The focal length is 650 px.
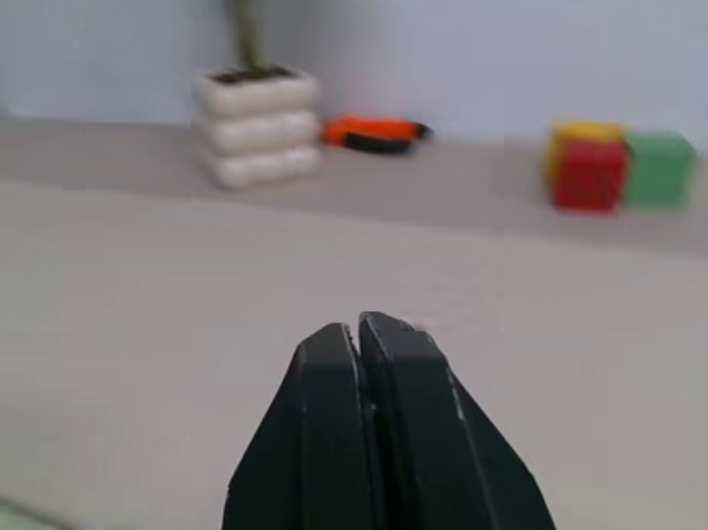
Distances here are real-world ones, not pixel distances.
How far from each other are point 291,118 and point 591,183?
0.22 metres

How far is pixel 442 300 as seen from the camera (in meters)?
0.34

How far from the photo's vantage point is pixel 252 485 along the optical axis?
0.06 meters

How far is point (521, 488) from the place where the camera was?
6.5cm

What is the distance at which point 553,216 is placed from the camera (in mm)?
437

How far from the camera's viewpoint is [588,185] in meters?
0.44

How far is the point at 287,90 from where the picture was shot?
49.0 centimetres

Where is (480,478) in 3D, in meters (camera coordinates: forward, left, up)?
(0.063, -0.012, -0.021)

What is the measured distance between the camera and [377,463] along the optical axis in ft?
0.23

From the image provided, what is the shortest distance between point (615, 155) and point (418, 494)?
0.41 metres

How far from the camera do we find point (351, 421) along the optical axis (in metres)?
0.07

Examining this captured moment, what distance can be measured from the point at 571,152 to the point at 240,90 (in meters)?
0.23

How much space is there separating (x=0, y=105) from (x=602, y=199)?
2.262 ft

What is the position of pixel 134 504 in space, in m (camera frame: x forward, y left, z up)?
(0.207, 0.074, -0.081)

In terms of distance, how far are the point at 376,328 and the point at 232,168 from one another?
0.43 metres

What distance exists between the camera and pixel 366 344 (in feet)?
0.30

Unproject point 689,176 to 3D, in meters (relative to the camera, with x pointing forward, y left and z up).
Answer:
(0.439, -0.213, 0.056)

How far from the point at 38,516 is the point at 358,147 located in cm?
43.3
